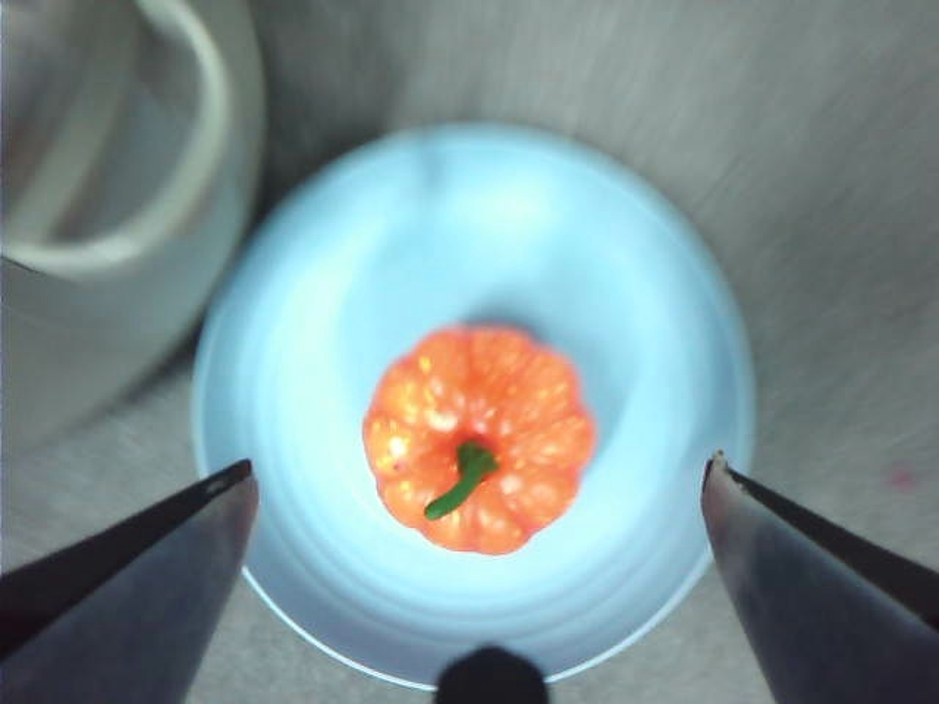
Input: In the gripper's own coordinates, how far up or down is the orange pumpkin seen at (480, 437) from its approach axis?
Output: 28 millimetres down
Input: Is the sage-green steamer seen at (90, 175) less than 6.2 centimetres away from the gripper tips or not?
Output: no
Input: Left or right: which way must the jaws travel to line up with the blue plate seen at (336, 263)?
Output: left
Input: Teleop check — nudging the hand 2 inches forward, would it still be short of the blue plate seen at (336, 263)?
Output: yes
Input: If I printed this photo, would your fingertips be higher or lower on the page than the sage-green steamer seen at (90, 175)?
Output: lower
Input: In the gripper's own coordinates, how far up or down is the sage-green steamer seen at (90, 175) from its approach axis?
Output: 54 millimetres up
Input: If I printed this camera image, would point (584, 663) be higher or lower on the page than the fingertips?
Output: lower
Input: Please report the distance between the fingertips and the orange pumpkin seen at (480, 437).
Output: about 74 millimetres
